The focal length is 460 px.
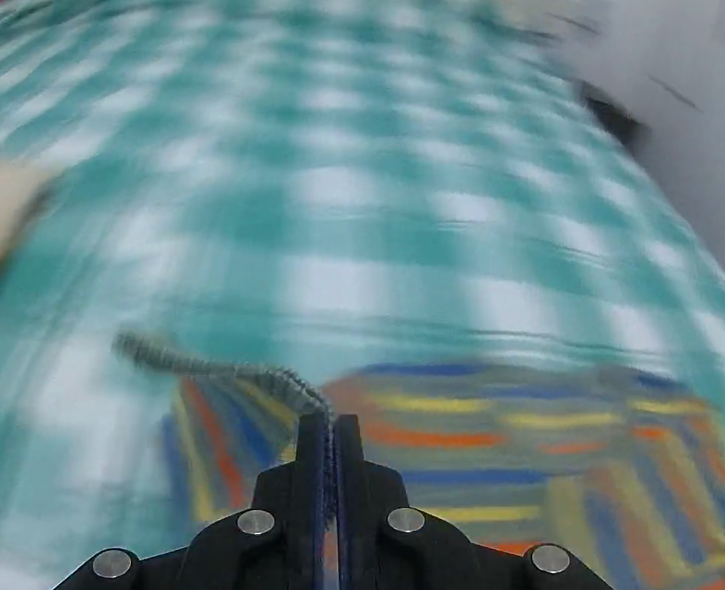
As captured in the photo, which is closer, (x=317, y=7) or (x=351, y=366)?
(x=351, y=366)

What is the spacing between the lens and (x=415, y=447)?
0.302 metres

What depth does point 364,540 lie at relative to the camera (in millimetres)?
76

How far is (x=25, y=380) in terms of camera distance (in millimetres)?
256

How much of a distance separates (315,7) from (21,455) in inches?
45.51

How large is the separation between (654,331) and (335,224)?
1.267ft

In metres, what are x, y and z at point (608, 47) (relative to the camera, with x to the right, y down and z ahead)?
(1.030, -1.013, 1.527)

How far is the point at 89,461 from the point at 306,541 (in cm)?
22.9

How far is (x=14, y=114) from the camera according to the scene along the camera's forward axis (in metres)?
0.557

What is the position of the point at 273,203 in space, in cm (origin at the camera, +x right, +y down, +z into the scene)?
(-9.2, -9.7, 47.5)

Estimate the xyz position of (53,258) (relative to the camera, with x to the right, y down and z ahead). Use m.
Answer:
(-0.271, -0.035, 0.346)

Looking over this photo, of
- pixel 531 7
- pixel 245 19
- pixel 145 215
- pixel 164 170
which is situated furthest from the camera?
pixel 531 7

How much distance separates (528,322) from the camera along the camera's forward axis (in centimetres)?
42.2

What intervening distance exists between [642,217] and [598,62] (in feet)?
4.277

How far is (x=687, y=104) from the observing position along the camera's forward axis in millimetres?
1360

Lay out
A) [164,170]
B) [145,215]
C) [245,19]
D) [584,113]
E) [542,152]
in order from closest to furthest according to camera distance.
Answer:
[145,215], [164,170], [542,152], [245,19], [584,113]

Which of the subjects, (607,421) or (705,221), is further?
(705,221)

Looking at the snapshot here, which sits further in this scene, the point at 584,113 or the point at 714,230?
the point at 714,230

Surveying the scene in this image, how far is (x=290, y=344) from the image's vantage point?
344mm

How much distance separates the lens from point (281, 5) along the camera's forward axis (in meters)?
0.999

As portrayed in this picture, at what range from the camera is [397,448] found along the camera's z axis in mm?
298

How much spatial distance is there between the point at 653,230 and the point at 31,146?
947 millimetres

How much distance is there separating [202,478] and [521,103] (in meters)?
1.042
